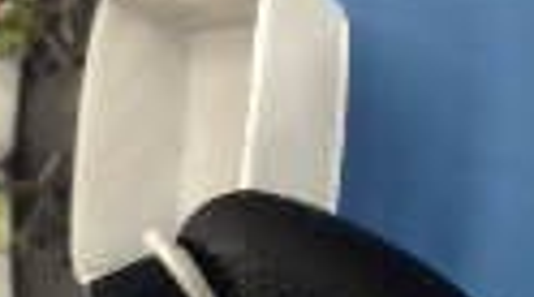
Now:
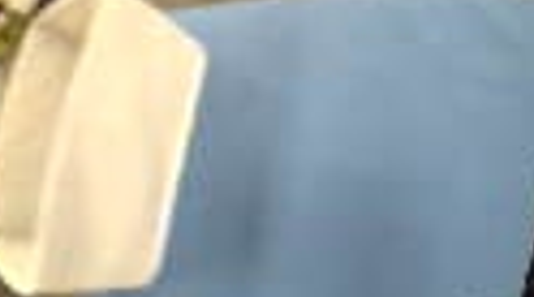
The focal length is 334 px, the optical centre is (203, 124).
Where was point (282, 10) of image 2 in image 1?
out of view
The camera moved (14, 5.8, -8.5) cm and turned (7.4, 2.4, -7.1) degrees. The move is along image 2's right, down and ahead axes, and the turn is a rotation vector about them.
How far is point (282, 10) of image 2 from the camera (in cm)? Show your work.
Match in image 1: out of view, so can't triangulate
Estimated depth ≈ 40.9 cm
